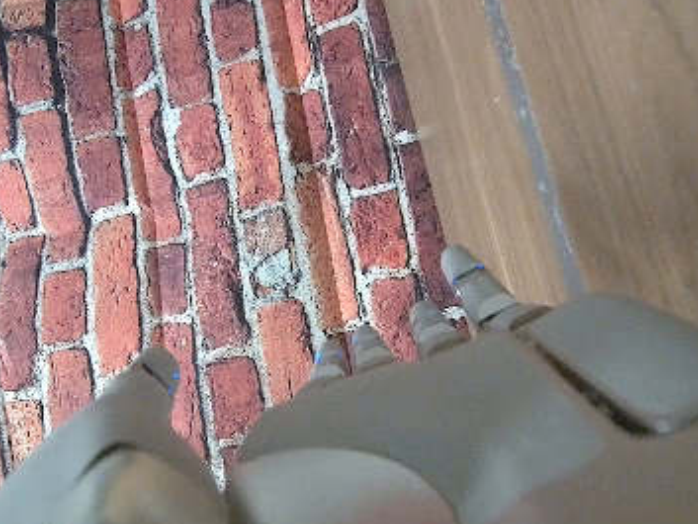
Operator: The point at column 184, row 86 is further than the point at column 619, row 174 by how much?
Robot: Depth difference is 369mm.
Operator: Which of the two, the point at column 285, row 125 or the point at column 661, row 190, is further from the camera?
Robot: Farther: the point at column 285, row 125
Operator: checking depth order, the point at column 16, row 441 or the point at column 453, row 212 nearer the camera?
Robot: The point at column 453, row 212 is in front.
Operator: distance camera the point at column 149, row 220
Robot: Roughly 538mm.
